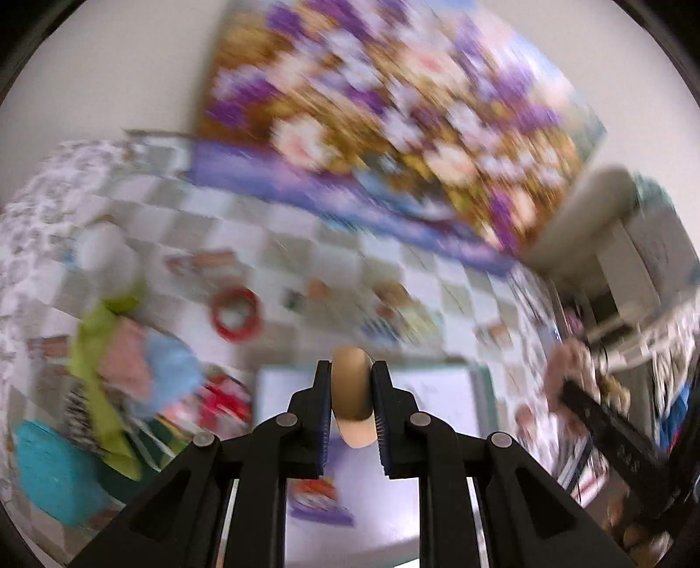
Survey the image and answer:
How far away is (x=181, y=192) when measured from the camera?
1.023ft

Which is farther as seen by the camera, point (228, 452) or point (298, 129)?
point (298, 129)

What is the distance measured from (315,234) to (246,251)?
0.10 m

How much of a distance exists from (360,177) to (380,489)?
15.10 inches

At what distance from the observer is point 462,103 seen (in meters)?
0.26

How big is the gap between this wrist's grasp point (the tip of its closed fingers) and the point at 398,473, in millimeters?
72

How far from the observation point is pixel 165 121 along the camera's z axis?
1.044 feet

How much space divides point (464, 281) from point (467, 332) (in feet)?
0.31

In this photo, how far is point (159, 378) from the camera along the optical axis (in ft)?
0.60

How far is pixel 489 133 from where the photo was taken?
0.923 ft

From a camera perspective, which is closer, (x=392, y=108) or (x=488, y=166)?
(x=392, y=108)

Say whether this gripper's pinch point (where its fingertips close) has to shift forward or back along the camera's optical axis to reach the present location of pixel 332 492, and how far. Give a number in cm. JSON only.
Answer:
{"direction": "forward", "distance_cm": 5.2}

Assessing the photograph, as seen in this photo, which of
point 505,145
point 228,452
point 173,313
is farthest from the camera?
point 505,145

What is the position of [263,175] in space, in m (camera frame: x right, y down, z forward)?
(-0.117, -0.171, 0.326)

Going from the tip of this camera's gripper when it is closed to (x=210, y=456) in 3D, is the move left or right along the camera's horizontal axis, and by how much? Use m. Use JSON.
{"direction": "left", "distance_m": 0.036}

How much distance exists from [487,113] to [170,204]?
45.2cm

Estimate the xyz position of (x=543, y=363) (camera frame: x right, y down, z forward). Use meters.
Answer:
(0.391, 0.127, 0.425)

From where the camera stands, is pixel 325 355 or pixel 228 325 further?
pixel 325 355

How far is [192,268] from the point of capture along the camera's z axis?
274 mm

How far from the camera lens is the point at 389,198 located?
361 mm

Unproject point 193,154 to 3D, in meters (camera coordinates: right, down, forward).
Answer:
(-0.218, -0.205, 0.289)

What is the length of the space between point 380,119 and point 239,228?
0.23 m

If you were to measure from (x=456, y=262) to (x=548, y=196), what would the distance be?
0.22 m

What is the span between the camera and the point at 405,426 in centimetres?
7.2

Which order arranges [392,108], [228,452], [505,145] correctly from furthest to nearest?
1. [505,145]
2. [392,108]
3. [228,452]

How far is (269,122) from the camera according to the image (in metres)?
0.28

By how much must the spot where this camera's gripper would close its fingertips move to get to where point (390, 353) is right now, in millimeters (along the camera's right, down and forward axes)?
(50, 29, 186)
